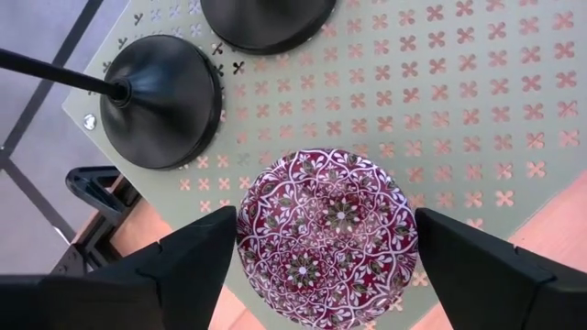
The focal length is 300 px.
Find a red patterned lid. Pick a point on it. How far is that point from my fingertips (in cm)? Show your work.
Where the fingertips would meet: at (323, 220), depth ≈ 11.0 cm
Red patterned lid: at (326, 236), depth ≈ 9.2 cm
Ahead = object depth − fingertip depth = 9.2 − 11.0 = -1.8 cm
Right of the fingertips ≈ -0.1 cm
Down from the fingertips ≈ 0.2 cm
Straight-line distance = √(ahead² + right² + down²) = √((-1.8)² + (-0.1)² + 0.2²) = 1.8 cm
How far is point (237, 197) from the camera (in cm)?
14.7
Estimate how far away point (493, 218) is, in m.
0.118
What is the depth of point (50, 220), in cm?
142.0
